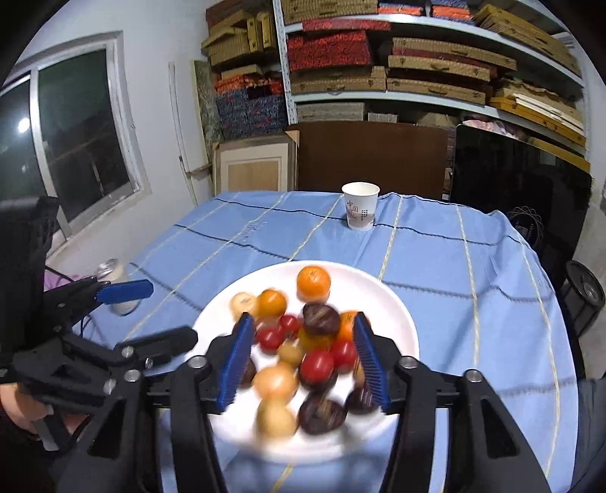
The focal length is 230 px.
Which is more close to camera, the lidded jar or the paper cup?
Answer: the lidded jar
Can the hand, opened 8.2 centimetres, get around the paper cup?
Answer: yes
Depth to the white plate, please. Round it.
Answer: 25 centimetres
